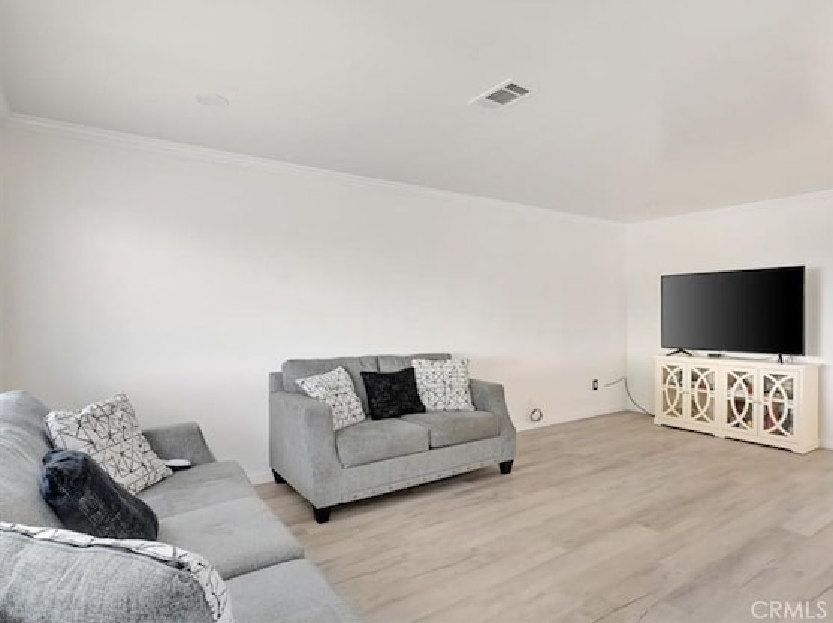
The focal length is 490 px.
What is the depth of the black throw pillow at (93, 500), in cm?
128.9
